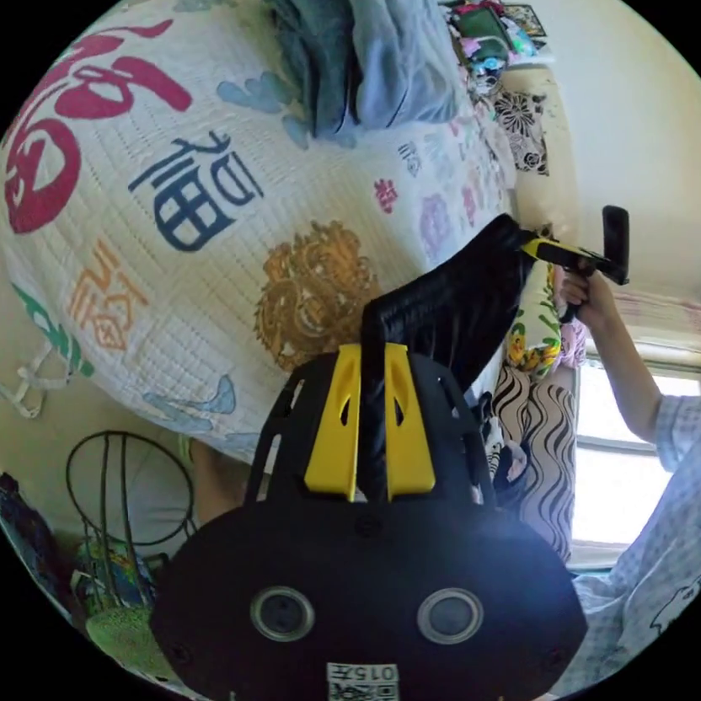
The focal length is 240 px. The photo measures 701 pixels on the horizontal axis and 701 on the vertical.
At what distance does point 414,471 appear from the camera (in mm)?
64

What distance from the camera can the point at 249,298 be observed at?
0.168 meters

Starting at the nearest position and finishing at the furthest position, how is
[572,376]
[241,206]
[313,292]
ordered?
[241,206]
[313,292]
[572,376]

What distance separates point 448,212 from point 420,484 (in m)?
0.523

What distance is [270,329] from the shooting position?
0.186m

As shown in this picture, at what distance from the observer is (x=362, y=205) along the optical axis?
24.2cm

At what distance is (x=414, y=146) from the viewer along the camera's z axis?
29.6 cm

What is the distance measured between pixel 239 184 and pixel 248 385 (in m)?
0.157

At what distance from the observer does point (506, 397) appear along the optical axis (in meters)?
1.152

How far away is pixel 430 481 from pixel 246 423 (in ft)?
0.584

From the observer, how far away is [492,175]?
33.18 inches

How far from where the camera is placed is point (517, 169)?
1110mm

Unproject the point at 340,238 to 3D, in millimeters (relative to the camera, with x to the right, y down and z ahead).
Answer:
(-12, -116, 229)

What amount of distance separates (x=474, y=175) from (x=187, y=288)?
0.882m

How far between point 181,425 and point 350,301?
20.8cm

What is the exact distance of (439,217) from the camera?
1.276ft

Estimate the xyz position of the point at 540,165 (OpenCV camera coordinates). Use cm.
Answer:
(127.5, -127.2, 95.6)

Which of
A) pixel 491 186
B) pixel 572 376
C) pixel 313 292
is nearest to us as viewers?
pixel 313 292

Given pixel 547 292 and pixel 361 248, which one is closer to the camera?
pixel 361 248

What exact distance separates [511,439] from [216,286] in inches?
54.66

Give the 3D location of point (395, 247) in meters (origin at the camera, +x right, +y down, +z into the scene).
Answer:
(0.060, -0.140, 0.298)

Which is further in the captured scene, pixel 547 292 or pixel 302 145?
pixel 547 292

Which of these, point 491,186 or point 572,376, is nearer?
point 491,186
